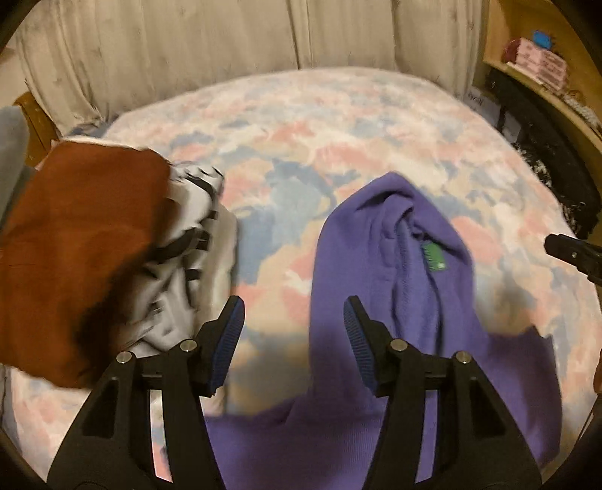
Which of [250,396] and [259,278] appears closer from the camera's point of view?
[250,396]

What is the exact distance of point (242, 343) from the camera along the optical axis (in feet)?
0.85

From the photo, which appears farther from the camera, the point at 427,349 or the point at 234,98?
the point at 234,98

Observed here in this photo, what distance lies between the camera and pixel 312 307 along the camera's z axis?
27.3 centimetres

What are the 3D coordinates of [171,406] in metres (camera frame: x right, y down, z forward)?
(-0.035, 0.046, 0.045)

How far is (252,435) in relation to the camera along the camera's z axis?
6.97 inches

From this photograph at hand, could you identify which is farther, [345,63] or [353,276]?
[345,63]

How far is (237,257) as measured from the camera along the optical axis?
33.0 centimetres

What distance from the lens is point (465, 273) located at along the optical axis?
273mm

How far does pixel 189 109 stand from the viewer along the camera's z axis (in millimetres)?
688

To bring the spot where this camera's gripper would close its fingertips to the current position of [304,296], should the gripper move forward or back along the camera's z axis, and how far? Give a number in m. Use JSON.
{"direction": "forward", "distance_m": 0.163}

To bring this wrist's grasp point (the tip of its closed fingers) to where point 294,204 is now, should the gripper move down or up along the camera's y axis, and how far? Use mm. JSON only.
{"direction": "up", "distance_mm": 93}

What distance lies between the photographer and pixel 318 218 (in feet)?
1.20

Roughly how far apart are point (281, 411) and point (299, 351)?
76 mm

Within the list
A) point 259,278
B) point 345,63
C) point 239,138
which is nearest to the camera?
point 259,278

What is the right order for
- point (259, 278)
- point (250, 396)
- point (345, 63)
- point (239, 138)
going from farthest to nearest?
point (345, 63)
point (239, 138)
point (259, 278)
point (250, 396)

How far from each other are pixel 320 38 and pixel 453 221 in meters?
1.09

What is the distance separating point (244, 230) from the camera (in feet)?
1.17

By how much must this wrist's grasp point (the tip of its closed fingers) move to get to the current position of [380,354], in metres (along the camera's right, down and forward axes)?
(0.030, 0.007, -0.058)

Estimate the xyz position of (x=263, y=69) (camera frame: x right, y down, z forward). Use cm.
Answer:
(-17.9, -86.7, 96.1)

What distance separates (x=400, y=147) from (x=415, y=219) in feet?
0.81

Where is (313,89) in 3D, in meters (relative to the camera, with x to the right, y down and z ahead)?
(0.053, -0.523, 0.700)

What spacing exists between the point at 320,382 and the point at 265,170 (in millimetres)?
374

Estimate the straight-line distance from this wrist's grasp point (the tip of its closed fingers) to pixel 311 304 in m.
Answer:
0.15

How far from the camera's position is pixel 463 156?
0.47m

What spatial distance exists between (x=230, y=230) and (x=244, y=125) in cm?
38.3

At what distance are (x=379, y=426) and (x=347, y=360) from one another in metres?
0.09
